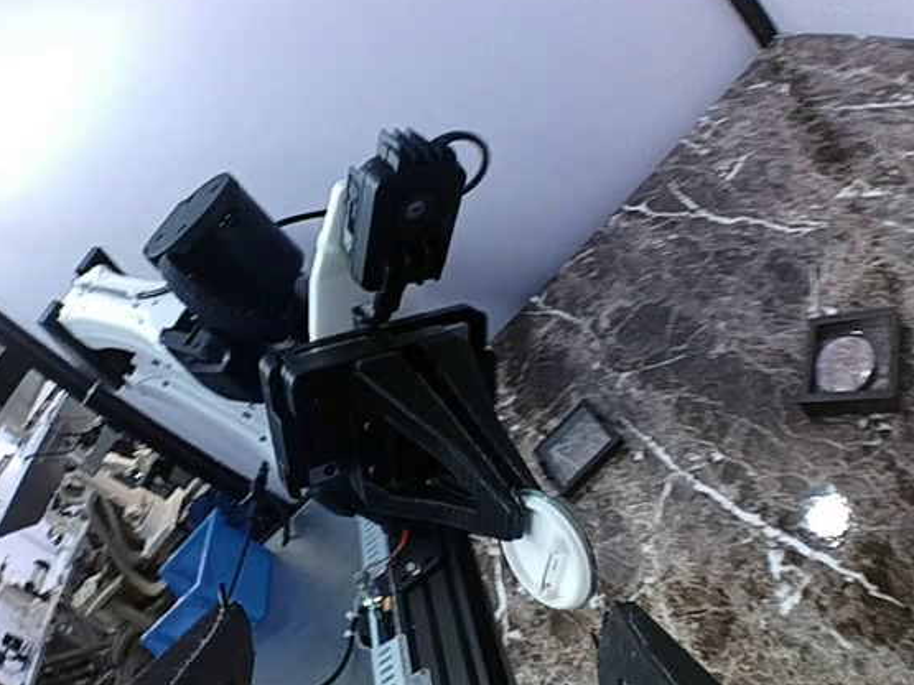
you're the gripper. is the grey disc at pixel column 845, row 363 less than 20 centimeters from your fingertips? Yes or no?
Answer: no
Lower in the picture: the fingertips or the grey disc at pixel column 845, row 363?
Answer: the fingertips
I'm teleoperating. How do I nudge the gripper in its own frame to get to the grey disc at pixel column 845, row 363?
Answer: right by 27.1 centimeters / down by 5.0 centimeters / forward by 20.3 centimeters
